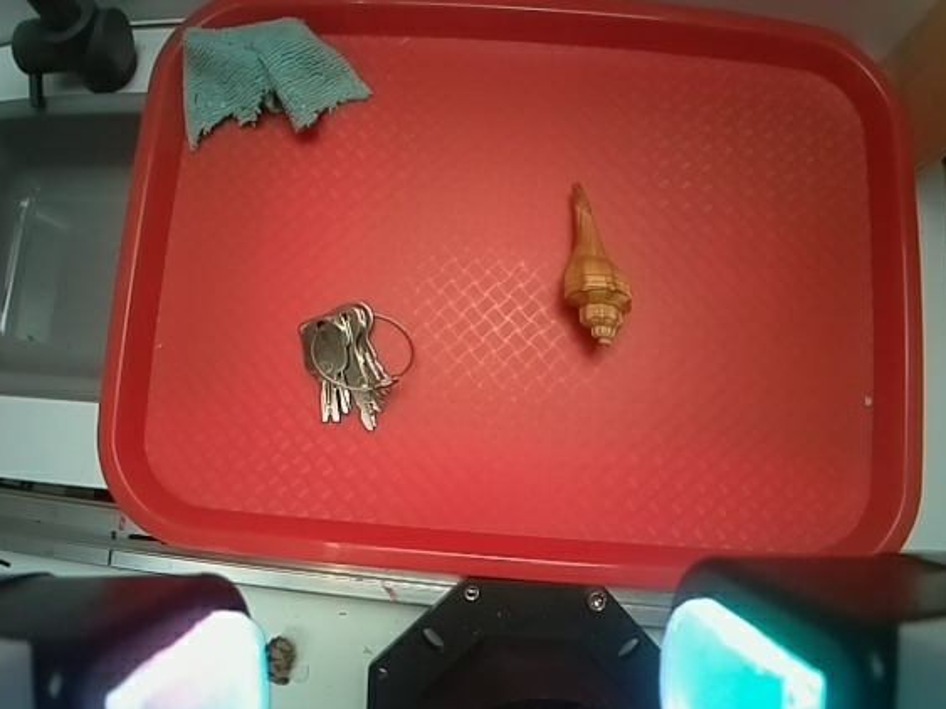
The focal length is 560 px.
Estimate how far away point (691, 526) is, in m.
0.280
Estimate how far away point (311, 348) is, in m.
0.278
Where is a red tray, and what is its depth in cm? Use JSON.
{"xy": [874, 303], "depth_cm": 28.6}
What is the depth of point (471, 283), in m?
0.291
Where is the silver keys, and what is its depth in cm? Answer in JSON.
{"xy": [350, 360], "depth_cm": 28.0}
